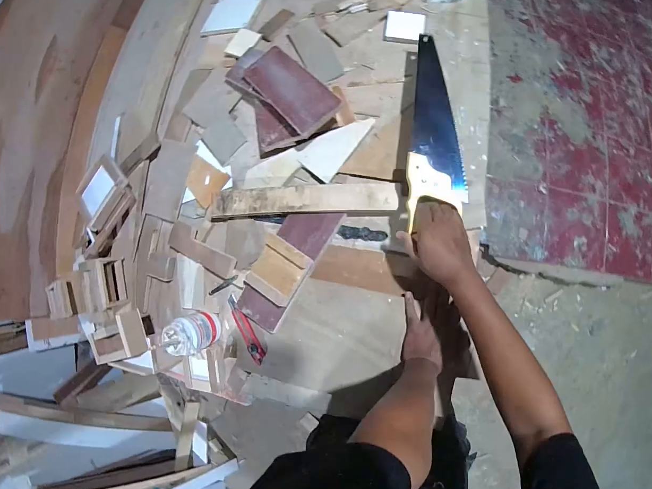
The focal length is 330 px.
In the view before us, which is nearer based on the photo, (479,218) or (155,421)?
(479,218)

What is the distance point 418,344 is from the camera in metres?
0.550

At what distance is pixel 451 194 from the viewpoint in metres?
0.509

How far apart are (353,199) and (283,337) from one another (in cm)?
30.3

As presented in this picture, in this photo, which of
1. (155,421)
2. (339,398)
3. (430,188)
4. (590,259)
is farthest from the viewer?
(155,421)

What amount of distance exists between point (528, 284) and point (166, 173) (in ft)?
4.455

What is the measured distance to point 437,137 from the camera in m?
0.517

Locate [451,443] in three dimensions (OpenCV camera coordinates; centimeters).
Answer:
(28.0, 45.1, 60.4)

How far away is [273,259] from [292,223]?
0.261 feet

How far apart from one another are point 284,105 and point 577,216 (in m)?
1.144

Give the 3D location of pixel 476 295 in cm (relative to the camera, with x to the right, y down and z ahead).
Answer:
(20.7, 6.8, 41.3)

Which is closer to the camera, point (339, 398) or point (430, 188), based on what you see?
point (430, 188)

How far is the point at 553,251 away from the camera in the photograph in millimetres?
1038

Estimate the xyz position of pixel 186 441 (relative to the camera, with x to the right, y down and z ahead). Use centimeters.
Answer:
(-83.6, 108.4, 149.8)

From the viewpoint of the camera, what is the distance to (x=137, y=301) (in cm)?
73.1

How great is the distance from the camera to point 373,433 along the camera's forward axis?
0.860 feet

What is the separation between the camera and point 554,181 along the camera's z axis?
1.027 m

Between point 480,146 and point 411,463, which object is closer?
point 411,463

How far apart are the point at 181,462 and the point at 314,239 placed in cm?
173.2

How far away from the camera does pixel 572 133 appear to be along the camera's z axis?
996 millimetres

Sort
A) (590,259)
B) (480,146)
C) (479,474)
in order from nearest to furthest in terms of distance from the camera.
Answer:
(480,146) < (590,259) < (479,474)

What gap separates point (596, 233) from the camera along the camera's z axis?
0.984 metres

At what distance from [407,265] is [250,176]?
363mm
